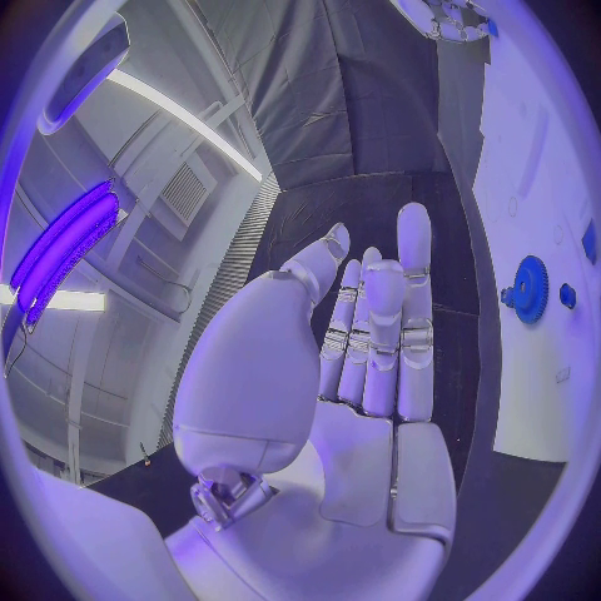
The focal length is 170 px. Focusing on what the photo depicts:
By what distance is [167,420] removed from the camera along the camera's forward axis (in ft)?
3.702

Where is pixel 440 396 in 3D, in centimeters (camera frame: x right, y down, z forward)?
(55.9, 31.0, 52.1)

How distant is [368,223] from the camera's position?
0.877 meters

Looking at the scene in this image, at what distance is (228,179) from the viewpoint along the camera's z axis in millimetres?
1838

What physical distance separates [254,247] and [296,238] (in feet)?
1.145

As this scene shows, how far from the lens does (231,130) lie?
73.35 inches

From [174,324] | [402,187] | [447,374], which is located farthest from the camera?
[174,324]

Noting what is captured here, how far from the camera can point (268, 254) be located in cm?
109.7

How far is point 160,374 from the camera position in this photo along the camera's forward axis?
130.2cm

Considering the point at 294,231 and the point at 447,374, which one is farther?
the point at 294,231

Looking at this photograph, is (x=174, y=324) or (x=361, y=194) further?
(x=174, y=324)

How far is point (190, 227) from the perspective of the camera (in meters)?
1.586

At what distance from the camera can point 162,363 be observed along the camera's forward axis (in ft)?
4.359

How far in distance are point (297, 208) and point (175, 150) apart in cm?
129.6

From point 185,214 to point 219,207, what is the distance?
1.353ft

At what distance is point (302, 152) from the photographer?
3.478 feet

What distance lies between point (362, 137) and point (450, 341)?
3.536ft

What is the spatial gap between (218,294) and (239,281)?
0.762 feet

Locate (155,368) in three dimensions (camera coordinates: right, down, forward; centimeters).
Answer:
(-149.4, 54.5, 129.1)

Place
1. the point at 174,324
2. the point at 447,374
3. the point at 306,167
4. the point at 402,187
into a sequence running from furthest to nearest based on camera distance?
the point at 174,324, the point at 306,167, the point at 402,187, the point at 447,374

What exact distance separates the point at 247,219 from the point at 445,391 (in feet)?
5.433

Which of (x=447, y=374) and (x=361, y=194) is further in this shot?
(x=361, y=194)

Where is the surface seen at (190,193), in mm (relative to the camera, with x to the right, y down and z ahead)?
(-1211, -935, 1461)
